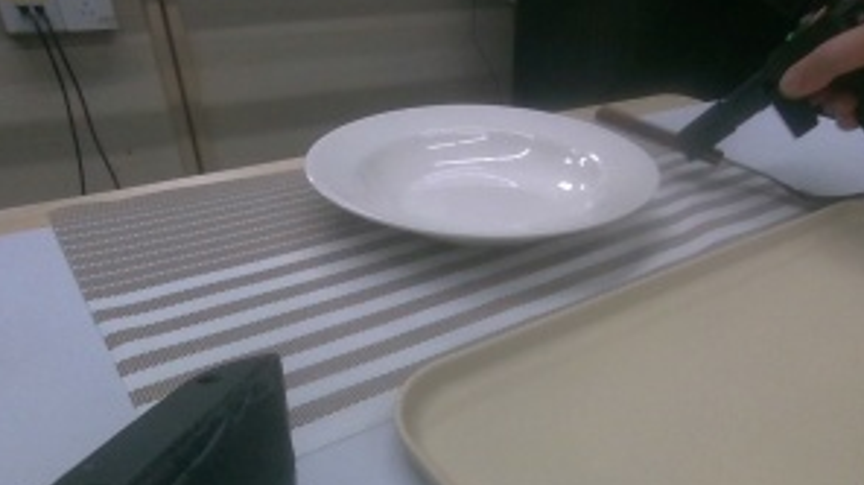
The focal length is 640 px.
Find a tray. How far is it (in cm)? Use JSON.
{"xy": [643, 436], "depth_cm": 24.5}
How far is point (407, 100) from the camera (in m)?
1.70
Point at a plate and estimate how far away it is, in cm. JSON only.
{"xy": [477, 173], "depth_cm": 44.2}
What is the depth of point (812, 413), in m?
0.26
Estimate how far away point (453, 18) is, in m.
1.68
